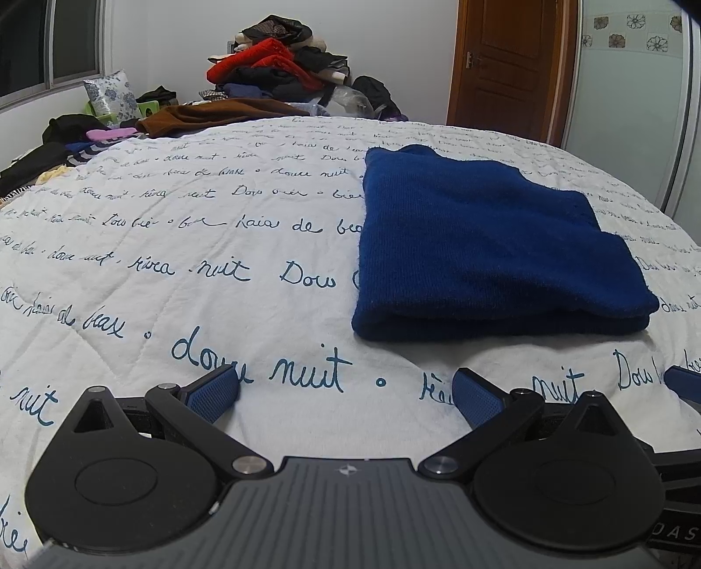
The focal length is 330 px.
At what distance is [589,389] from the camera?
0.416ft

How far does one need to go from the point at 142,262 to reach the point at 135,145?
0.462 metres

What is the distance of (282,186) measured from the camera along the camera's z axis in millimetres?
304

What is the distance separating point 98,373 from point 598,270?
0.281m

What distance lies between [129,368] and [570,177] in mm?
638

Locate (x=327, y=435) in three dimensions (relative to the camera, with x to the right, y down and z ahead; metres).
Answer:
(-0.007, 0.053, 0.114)

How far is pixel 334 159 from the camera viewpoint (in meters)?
0.380

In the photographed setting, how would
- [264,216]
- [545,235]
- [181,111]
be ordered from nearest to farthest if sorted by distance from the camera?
[545,235] → [264,216] → [181,111]

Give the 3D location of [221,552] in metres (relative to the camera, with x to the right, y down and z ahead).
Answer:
(-0.020, 0.040, 0.036)

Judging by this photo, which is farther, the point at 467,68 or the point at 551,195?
the point at 467,68

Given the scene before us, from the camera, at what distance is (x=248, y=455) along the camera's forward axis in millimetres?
64

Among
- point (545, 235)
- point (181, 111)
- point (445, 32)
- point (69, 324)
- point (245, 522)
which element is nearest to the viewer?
point (245, 522)

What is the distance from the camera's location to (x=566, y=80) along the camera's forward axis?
101.7 centimetres

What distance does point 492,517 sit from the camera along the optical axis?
0.143ft

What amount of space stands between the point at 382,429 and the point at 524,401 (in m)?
0.055

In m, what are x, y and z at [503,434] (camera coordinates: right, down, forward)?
(0.040, 0.036, 0.071)

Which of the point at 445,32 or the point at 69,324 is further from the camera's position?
the point at 445,32

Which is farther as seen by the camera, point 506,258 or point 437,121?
point 437,121

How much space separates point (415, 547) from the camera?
1.56 inches

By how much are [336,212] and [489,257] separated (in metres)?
0.136

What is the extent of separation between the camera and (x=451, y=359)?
14.5 cm

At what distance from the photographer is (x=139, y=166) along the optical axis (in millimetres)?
378

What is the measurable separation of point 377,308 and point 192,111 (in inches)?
29.10
